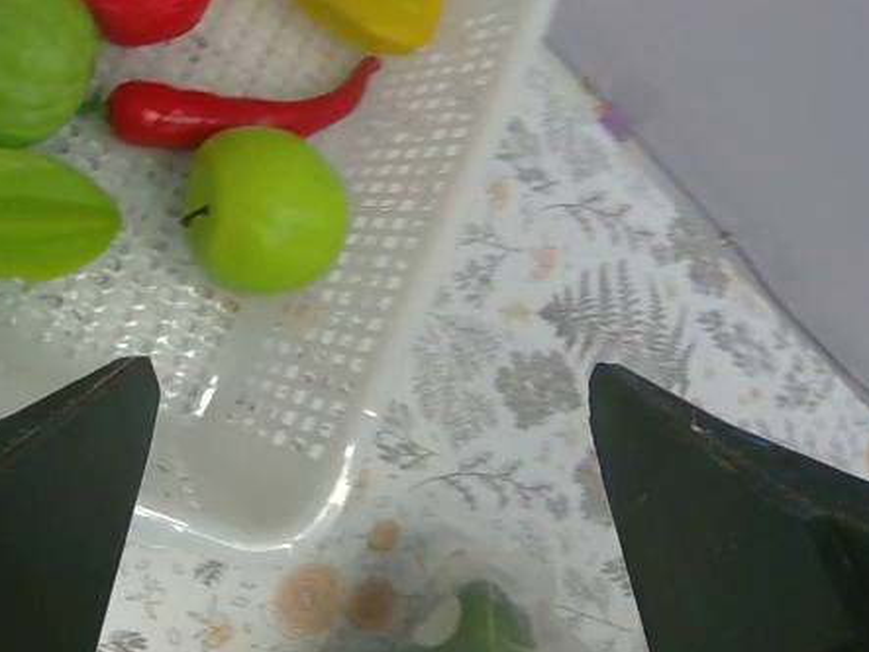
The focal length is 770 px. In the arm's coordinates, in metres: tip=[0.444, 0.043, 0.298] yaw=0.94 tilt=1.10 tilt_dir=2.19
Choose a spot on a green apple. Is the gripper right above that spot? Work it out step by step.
Green apple: pixel (267, 201)
Where the gripper would land: (87, 385)
Offset right in the picture: about 0.055 m
Offset up in the picture: about 0.080 m
Picture right, in the arm's axes = (cos(yaw), sin(yaw)) = (cos(0.94), sin(0.94)) = (0.590, 0.808)
Picture up, in the arm's axes = (-sin(yaw), cos(yaw)) = (-0.808, 0.590)
Move = offset right * picture right + offset up * picture up = 0.055 * (0.590, 0.808) + 0.080 * (-0.808, 0.590) = (-0.032, 0.092) m
Goal = tip + move = (0.444, 0.043) + (-0.032, 0.092) = (0.412, 0.135) m
Distance to move = sqrt((-0.032)^2 + 0.092^2) = 0.097 m
Lined up (within 0.02 m)? 0.097 >= 0.02, so no
